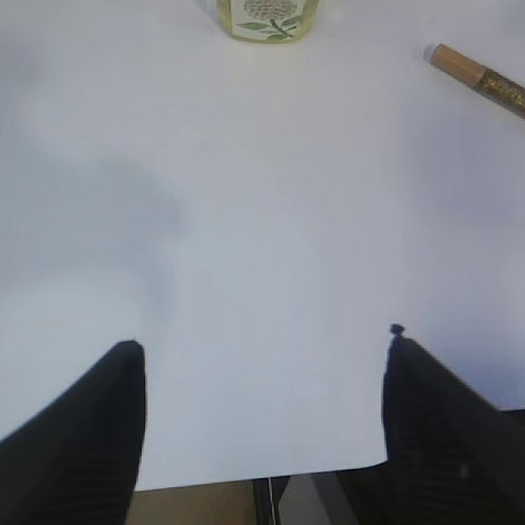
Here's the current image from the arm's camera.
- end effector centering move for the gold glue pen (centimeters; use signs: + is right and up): [+14.0, +3.3]
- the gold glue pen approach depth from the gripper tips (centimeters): 25.8
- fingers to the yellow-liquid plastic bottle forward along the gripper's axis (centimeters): 23.1
